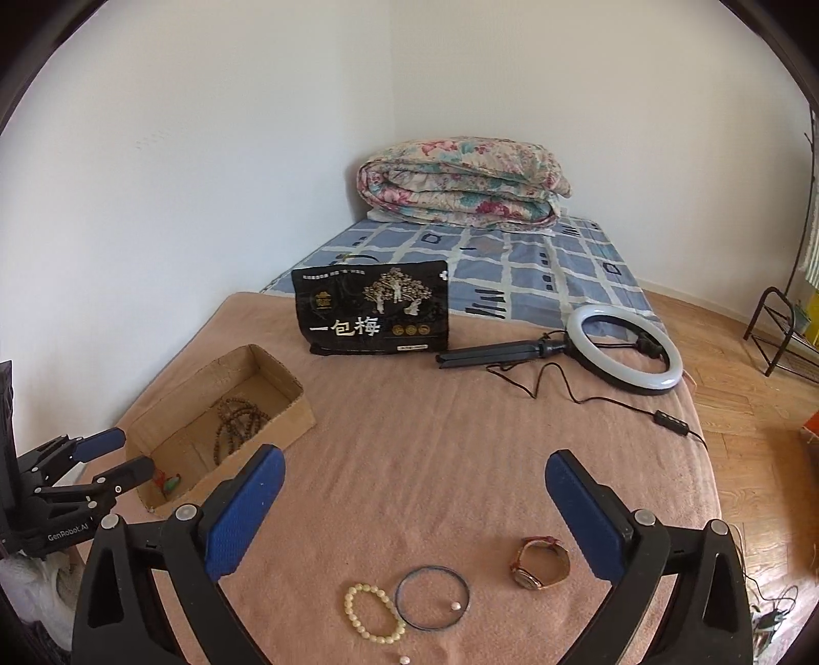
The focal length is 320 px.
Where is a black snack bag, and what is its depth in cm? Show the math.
Pixel: (375, 315)
Edges: (296, 311), (448, 306)
Size in pixels = sqrt((448 - 296)^2 + (311 - 306)^2) = 152 px
Real size ≈ 23.5 cm
Depth = focal length * real size / size in pixels = 320 * 23.5 / 152 = 49.5 cm
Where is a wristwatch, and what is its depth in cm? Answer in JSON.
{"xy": [539, 561], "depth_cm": 24.9}
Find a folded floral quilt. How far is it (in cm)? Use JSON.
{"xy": [460, 179], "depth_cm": 95.0}
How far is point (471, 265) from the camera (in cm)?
79.7
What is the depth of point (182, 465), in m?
0.331
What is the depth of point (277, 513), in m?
0.302
